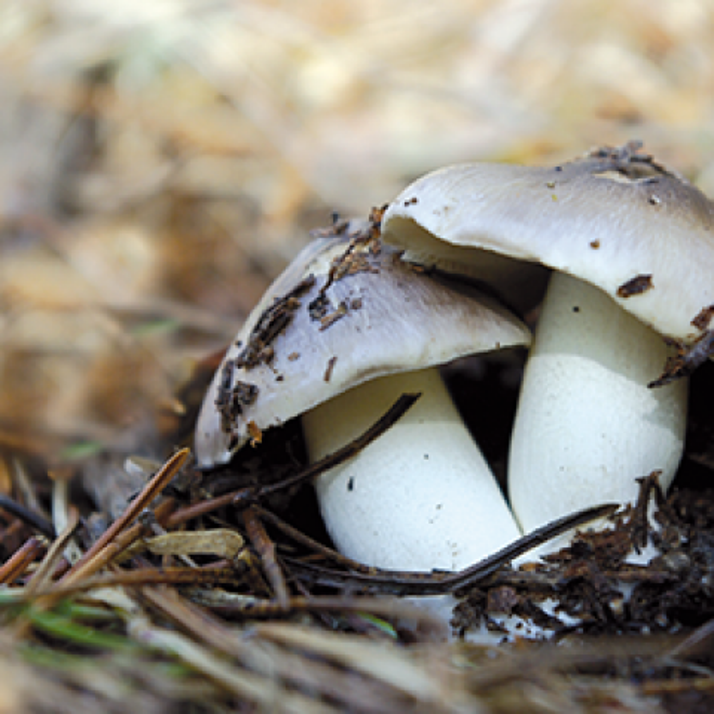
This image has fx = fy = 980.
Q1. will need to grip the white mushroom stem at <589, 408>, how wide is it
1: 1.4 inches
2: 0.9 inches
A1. 1

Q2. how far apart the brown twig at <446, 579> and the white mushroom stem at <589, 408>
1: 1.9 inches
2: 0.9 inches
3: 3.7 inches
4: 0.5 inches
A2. 1

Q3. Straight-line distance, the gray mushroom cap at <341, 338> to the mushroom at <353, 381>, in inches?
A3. 0.4 inches

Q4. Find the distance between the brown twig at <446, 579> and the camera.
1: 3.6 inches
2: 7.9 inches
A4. 2

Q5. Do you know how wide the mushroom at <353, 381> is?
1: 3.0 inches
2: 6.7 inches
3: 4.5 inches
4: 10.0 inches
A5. 1

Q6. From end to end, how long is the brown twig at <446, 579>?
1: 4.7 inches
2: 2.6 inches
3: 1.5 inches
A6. 2

